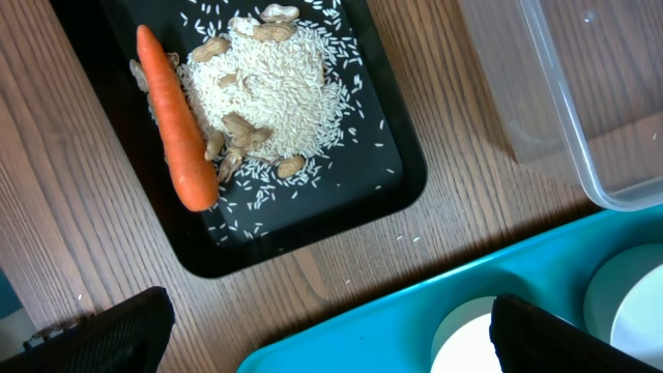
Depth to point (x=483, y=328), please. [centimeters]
About 23.1 cm.
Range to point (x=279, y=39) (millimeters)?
I'd say 241 mm.
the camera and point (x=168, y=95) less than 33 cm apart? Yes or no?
Yes
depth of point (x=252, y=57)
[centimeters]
About 24.3 cm from the camera.
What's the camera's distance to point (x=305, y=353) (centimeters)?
It's roughly 29.1 cm from the lens.
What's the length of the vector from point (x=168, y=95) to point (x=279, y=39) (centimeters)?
I'd say 8.8 cm.
